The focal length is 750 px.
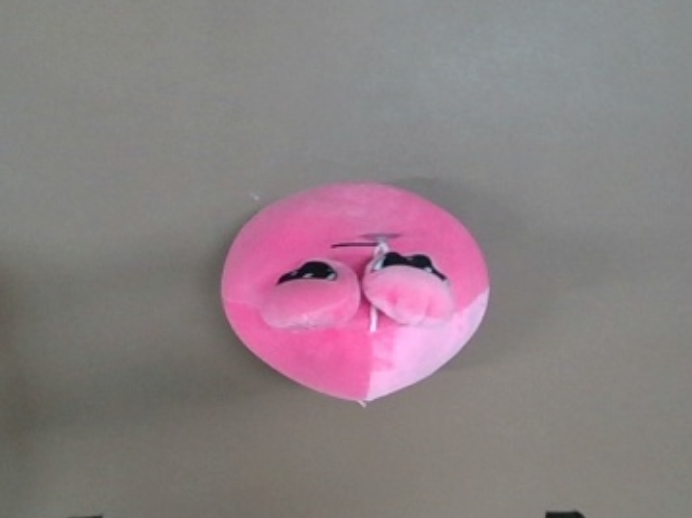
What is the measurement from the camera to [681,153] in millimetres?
587

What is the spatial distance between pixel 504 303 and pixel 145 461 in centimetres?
33.3

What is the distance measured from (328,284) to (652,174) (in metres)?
0.310

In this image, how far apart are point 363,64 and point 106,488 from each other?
41.9 cm

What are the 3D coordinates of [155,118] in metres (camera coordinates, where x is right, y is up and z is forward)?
(-0.152, 0.112, 0.600)

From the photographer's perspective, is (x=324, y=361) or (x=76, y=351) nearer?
(x=324, y=361)

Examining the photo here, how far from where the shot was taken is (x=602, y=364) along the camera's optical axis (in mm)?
616

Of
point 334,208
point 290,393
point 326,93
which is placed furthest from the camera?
point 290,393

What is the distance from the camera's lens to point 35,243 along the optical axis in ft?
2.035

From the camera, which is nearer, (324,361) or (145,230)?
(324,361)

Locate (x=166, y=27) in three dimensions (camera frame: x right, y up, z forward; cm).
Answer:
(-14.0, 18.2, 58.9)

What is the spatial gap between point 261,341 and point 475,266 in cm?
16.0

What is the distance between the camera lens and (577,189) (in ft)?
1.952

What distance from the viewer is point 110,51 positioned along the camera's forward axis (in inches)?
23.37

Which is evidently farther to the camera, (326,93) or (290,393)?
(290,393)

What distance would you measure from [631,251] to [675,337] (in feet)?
0.275

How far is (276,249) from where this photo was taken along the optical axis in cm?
50.9

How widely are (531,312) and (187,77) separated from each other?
0.336m

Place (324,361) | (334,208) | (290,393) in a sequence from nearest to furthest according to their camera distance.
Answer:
1. (324,361)
2. (334,208)
3. (290,393)

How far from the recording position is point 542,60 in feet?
1.905

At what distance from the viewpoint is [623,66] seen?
579mm

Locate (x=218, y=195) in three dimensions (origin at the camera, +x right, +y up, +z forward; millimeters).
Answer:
(-102, 52, 608)

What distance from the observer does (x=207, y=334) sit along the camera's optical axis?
0.626m
